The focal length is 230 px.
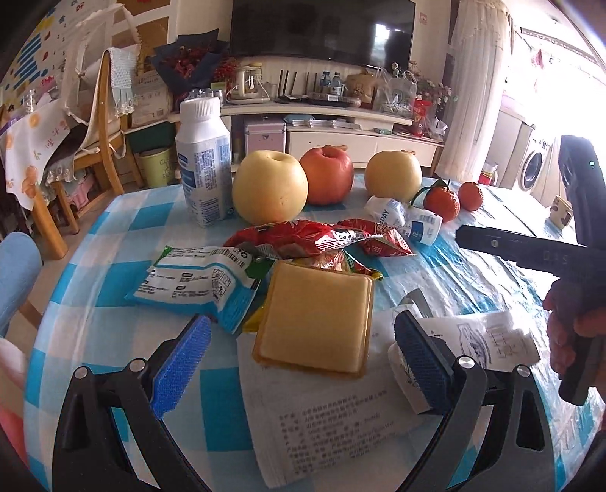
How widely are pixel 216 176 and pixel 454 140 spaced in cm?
178.3

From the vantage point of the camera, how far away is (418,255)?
0.232 metres

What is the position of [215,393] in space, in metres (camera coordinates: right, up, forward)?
(-0.056, -0.089, 0.118)

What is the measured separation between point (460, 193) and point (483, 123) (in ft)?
5.087

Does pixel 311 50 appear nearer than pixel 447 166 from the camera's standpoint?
Yes

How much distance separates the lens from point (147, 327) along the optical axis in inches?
5.63

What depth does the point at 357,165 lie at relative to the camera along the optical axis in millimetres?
1362

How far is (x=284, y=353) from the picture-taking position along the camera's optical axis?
11.1cm

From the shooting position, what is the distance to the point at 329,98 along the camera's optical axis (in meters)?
1.129

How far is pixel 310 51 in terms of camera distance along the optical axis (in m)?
1.046

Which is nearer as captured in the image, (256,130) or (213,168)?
(213,168)

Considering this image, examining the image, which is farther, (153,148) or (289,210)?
(153,148)

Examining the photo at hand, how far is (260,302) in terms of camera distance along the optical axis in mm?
160

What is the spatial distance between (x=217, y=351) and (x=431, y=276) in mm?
205

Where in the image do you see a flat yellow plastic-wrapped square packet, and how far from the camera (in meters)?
(316, 322), 0.119 meters

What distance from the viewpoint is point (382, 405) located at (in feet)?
0.330

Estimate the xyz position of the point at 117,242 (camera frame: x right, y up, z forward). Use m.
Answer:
(-0.219, 0.009, 0.208)

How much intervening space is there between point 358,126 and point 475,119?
0.914 metres
